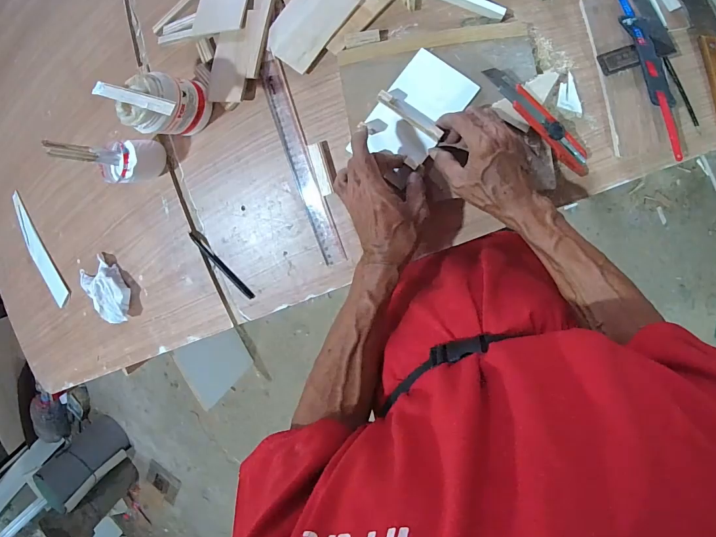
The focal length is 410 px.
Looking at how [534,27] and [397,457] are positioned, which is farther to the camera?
[534,27]

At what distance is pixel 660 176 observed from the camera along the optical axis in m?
1.05

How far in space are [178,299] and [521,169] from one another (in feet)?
1.78

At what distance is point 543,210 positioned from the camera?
0.38 m

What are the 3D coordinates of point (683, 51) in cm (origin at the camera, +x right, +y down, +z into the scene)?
(43.0, -29.7, 35.0)

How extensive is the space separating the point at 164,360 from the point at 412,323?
1.65 m

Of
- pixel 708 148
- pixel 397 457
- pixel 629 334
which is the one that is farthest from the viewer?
pixel 708 148

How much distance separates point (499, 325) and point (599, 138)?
27.9 centimetres

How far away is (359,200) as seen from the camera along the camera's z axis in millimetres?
423

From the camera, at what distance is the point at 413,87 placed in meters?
0.44

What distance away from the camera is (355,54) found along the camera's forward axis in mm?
444

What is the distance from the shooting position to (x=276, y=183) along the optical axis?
1.747 ft

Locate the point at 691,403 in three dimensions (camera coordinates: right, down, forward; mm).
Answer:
(210, 89, 181)

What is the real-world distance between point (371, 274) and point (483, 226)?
0.534ft

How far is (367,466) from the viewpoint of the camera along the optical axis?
10.15 inches

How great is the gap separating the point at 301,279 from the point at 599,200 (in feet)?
3.38

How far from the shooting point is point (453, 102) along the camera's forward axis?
43.0cm

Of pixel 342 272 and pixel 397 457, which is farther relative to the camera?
pixel 342 272

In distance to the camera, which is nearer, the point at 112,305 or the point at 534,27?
the point at 534,27

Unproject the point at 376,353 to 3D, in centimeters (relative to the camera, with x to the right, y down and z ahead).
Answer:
(1.9, 9.0, 42.2)

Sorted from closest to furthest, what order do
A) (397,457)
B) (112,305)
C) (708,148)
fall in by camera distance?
(397,457), (708,148), (112,305)

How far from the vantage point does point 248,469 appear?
0.36m

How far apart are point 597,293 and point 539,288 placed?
7.7 centimetres
